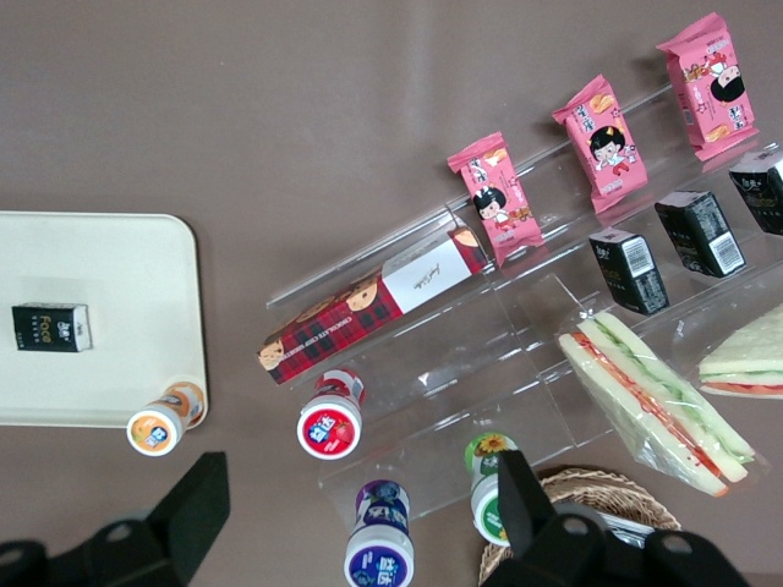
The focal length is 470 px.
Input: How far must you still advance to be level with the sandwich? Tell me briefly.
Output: Estimated 19.2 cm.
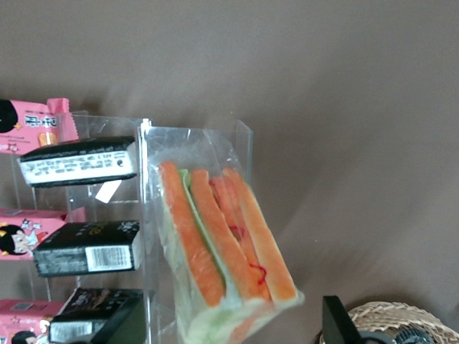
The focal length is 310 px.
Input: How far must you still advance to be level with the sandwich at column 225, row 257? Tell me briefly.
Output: Estimated 0.7 cm.
